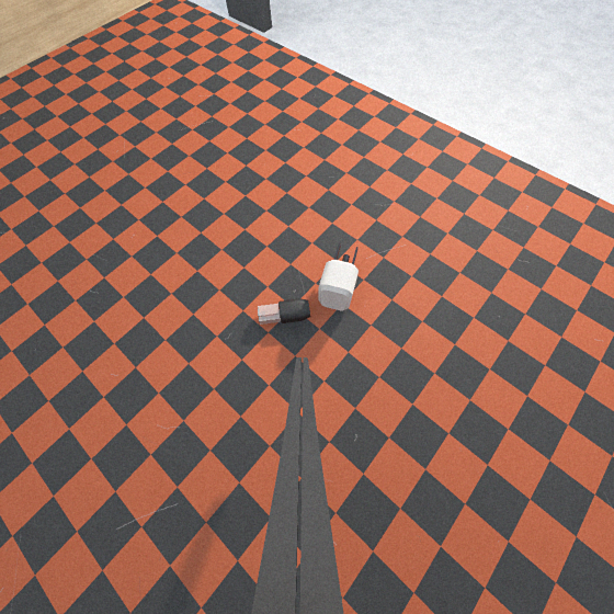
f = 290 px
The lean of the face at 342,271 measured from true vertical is 89°.
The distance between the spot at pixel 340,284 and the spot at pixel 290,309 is 3.9 cm.
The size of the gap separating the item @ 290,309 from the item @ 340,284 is 0.7 cm.
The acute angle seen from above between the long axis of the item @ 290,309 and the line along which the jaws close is 8°.
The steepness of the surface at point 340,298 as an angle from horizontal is 89°.
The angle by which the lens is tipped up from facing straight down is 23°.
